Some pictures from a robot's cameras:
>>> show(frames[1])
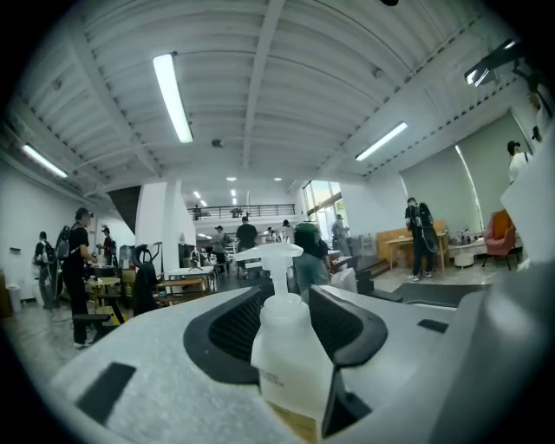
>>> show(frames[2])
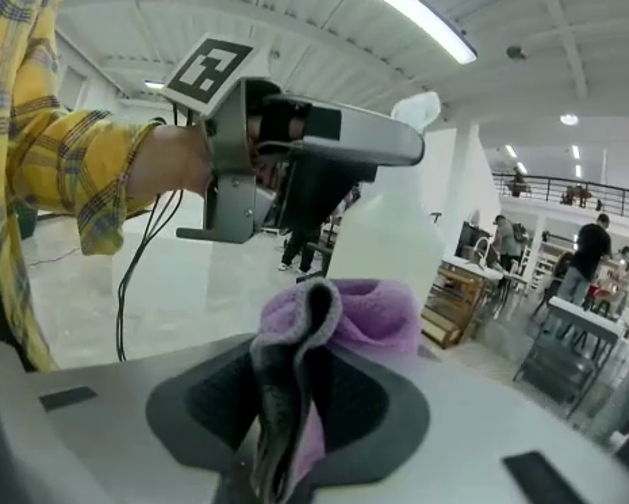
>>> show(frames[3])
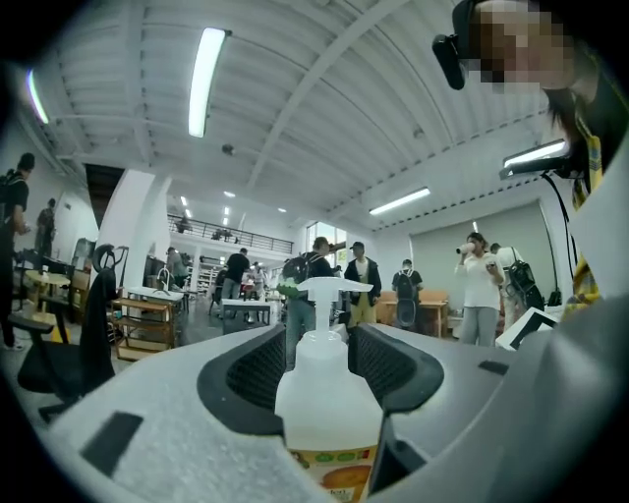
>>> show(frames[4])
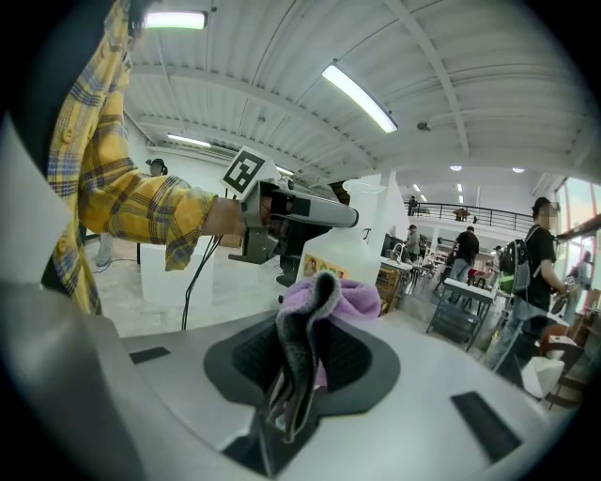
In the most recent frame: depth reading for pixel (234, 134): 2.71 m
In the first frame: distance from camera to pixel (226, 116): 1.48 m
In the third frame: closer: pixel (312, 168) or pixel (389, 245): Pixel (312, 168)
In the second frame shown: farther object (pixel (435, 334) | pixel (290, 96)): Pixel (435, 334)
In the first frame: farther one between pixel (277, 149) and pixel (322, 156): Pixel (322, 156)
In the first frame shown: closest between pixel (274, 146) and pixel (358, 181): Pixel (274, 146)
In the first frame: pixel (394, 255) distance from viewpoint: 2.90 m
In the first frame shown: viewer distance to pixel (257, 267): 2.08 m
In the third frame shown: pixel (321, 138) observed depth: 1.67 m
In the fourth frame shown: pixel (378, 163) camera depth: 2.62 m
